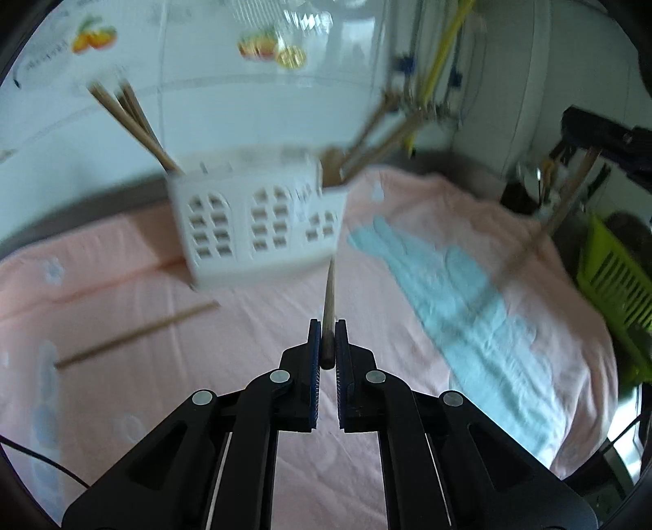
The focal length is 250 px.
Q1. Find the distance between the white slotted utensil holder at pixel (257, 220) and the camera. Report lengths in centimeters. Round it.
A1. 24

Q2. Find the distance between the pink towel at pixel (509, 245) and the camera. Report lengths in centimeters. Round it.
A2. 40

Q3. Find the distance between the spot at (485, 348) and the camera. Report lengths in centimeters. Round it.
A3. 25

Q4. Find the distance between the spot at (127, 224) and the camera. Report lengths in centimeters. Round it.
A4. 23

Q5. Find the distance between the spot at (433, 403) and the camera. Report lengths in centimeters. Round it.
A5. 7

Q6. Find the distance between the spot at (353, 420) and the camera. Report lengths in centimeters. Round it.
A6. 7

